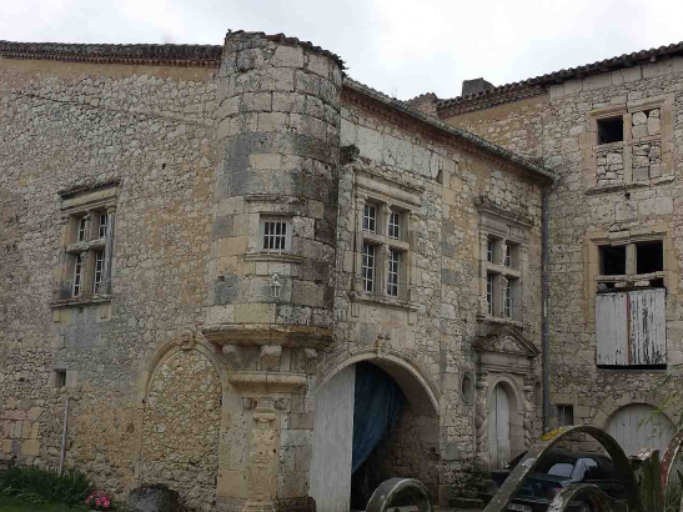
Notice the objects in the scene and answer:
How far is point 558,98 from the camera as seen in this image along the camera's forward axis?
15.5 meters

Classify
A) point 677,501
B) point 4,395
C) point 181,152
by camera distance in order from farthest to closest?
point 4,395
point 181,152
point 677,501

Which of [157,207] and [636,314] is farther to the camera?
[636,314]

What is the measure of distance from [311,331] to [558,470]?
387cm

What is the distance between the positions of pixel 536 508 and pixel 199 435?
4.18 meters

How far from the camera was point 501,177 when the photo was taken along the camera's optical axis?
14.3 metres

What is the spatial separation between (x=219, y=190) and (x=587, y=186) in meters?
7.32

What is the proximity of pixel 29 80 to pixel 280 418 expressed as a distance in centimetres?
817

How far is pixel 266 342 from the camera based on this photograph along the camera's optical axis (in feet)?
31.6

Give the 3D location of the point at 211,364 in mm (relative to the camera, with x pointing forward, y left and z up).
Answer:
(10446, 1591, -1323)

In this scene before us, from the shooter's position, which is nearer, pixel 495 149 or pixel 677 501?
pixel 677 501

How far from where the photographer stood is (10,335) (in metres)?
13.7

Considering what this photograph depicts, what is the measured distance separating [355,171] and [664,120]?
5975mm

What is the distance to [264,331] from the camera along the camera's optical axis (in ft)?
31.4

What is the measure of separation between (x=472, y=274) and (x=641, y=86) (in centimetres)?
455

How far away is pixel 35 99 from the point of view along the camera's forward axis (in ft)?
46.8

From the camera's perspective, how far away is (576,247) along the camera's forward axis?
48.5ft

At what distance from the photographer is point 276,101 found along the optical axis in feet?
33.3

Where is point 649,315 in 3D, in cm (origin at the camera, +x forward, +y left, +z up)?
(1382, -501, -96)

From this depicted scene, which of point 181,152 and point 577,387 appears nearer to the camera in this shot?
point 181,152

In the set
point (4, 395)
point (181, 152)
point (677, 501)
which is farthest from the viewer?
point (4, 395)

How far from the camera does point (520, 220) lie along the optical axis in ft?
47.8

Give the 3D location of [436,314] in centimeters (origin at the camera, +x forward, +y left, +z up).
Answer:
(1253, -140, -85)
